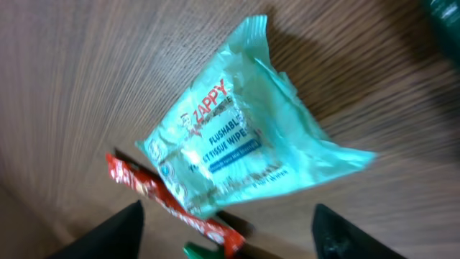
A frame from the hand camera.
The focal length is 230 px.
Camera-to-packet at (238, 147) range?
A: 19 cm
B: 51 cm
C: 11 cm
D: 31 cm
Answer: C
